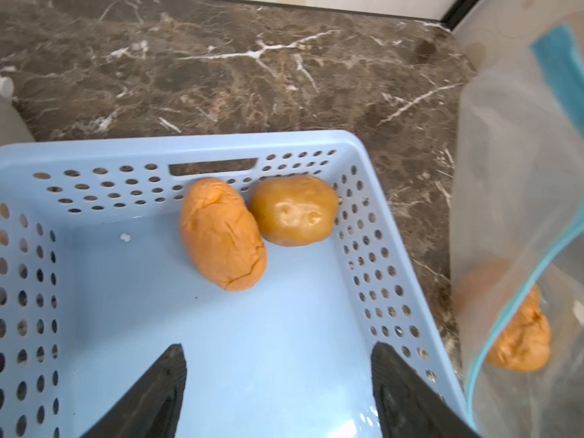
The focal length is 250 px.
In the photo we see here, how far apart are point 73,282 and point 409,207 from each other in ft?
1.188

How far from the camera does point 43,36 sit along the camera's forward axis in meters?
0.235

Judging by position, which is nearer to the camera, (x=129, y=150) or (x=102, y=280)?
(x=129, y=150)

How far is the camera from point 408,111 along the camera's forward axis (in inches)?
16.08

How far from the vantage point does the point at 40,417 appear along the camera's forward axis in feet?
0.422

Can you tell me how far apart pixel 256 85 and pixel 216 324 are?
0.877 feet

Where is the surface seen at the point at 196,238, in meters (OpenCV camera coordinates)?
(-0.070, 0.013, 0.175)

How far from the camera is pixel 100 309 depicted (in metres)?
0.178

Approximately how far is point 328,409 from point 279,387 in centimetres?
4.8

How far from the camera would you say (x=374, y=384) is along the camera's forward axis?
97mm

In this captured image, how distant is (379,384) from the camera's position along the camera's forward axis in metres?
0.091

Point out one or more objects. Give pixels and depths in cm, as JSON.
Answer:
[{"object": "smoother tan potato", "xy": [295, 210], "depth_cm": 21.0}, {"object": "wrinkled orange potato", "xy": [223, 234], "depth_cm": 17.6}]

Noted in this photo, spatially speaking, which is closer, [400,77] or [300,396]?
[300,396]

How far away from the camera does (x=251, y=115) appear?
0.966 ft

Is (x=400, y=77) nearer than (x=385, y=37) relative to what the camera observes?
Yes

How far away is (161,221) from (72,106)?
0.139 metres

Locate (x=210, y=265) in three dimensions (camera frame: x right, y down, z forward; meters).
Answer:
(-0.061, 0.032, 0.179)

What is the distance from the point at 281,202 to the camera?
0.680 feet
